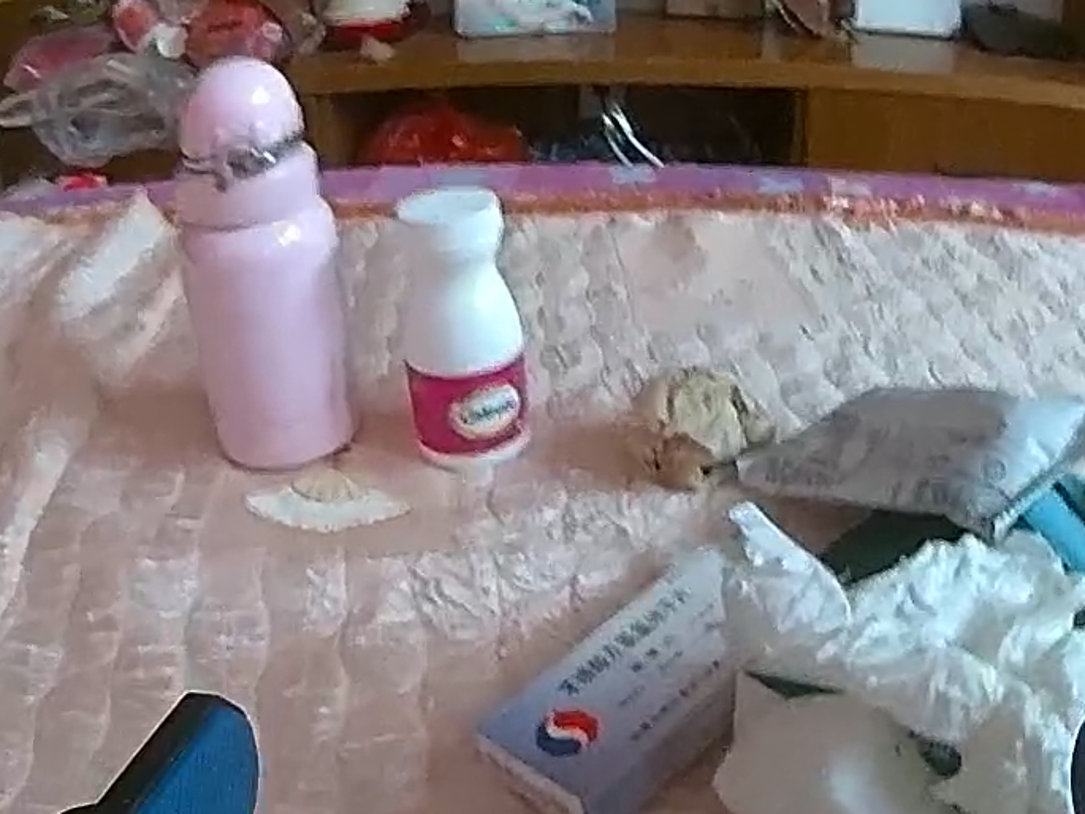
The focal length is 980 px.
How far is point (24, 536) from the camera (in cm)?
33.9
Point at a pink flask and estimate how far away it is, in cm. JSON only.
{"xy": [260, 227], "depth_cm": 33.7}
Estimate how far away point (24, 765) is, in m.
0.249
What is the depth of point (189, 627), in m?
0.306
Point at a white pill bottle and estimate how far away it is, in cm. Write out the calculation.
Position in the image: (461, 342)
Edge pixels: (400, 329), (524, 325)
Size in the image = sqrt((524 - 400)^2 + (329 - 325)^2) = 124 px
Physical size ≈ 4.8 cm
Distance from the camera = focal length * physical size / size in the image = 980 * 4.8 / 124 = 37.9 cm
